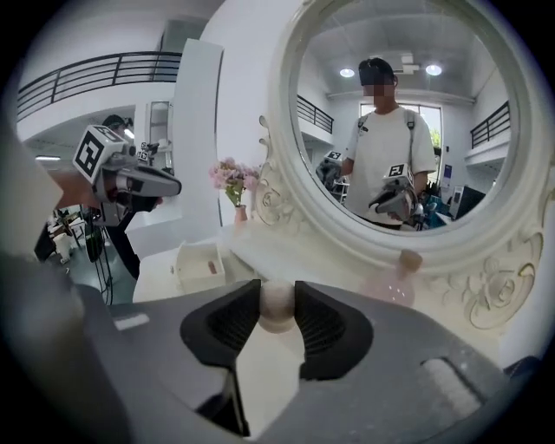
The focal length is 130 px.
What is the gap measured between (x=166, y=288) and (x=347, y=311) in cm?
40.3

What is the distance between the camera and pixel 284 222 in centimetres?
34.1

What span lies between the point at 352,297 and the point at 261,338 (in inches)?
8.67

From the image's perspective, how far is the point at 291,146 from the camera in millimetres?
270

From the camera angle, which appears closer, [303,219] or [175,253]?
[303,219]

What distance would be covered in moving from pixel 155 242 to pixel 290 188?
2.831 ft

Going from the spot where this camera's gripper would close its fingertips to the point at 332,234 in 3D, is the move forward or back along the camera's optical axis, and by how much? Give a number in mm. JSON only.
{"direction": "forward", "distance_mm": 125}

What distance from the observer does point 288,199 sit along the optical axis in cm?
31.5

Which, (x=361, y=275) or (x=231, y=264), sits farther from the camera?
(x=231, y=264)

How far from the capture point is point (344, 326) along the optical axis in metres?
0.05

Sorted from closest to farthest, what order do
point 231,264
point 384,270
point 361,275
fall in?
point 384,270 < point 361,275 < point 231,264

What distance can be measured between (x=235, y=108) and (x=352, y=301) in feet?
2.23

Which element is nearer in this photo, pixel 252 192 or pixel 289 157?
pixel 289 157

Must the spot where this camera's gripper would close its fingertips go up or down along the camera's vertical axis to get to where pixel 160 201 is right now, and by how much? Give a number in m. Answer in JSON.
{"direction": "up", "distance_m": 0.085}

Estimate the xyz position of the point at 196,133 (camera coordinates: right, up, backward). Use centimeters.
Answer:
(-45.6, 48.2, -59.2)

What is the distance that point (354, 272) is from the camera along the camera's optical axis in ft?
0.73

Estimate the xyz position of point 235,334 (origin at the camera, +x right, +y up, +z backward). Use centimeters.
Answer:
(-2.8, -7.7, -6.8)

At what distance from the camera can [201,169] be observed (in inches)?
27.14

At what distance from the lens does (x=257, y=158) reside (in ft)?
1.31

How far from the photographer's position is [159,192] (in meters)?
0.16

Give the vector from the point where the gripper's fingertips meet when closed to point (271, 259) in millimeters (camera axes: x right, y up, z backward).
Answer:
(-5, -34, -166)

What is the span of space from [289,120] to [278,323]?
365 millimetres

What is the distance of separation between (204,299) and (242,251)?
24.1 cm

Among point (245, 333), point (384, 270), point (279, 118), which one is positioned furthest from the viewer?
point (279, 118)

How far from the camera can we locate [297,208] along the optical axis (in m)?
0.30

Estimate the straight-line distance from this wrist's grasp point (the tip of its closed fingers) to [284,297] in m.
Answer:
0.02

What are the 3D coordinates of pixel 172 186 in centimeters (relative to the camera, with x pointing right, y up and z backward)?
(-17.0, 5.1, -17.5)
